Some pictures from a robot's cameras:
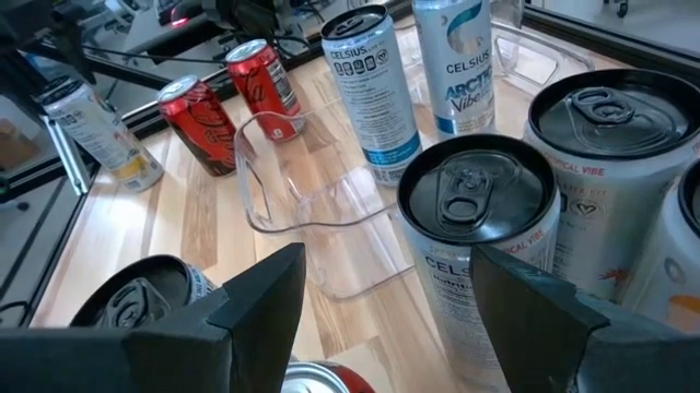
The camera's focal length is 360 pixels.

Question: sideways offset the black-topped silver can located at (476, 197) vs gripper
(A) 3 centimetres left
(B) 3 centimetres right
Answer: B

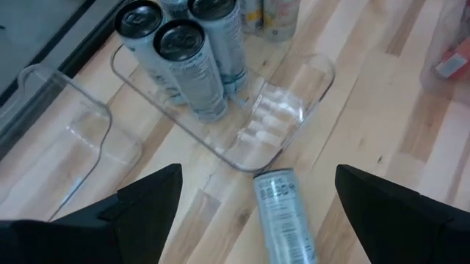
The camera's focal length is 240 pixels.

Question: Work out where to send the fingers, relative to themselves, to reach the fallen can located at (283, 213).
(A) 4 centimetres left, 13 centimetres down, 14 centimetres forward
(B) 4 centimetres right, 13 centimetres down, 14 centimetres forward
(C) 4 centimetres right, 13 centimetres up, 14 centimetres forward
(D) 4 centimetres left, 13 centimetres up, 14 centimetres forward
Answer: B

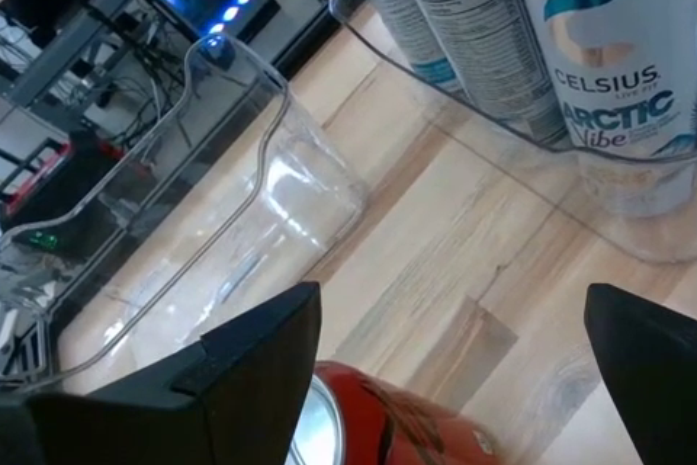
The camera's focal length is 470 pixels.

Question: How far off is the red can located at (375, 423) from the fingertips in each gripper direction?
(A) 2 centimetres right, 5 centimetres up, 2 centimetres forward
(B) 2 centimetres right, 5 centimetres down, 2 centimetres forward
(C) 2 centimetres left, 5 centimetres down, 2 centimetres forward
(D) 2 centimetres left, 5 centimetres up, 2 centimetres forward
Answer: C

